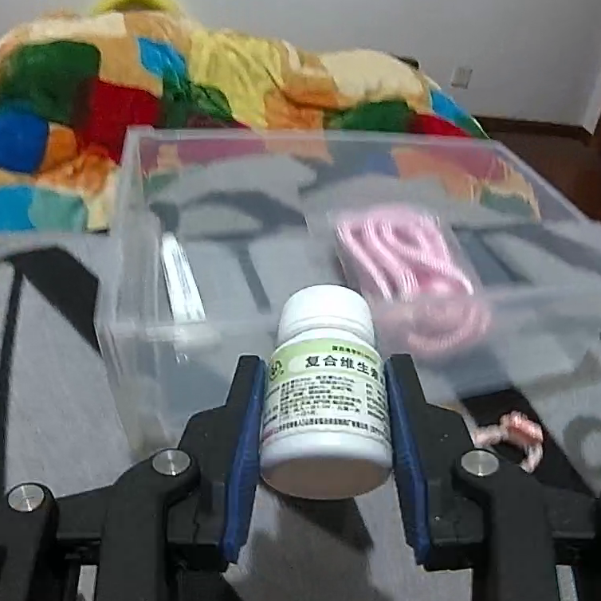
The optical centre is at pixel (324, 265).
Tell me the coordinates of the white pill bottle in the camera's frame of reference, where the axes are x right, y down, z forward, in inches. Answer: (0.0, 1.2, 3.7)
